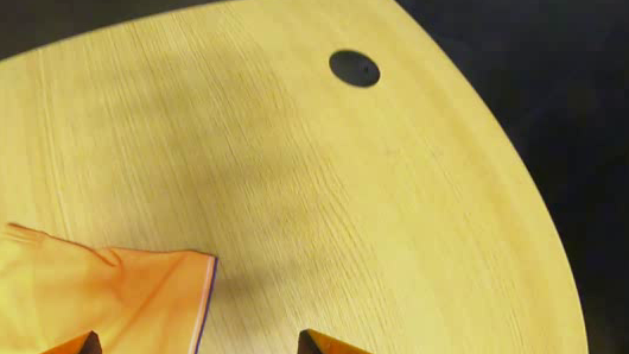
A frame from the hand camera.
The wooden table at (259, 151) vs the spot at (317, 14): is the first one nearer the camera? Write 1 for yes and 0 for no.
1
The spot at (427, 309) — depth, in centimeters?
The range from the camera to the spot at (427, 309) is 28.1 centimeters.
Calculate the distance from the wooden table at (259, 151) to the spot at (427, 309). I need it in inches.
The direct distance between the wooden table at (259, 151) and the spot at (427, 309) works out to 7.8 inches.
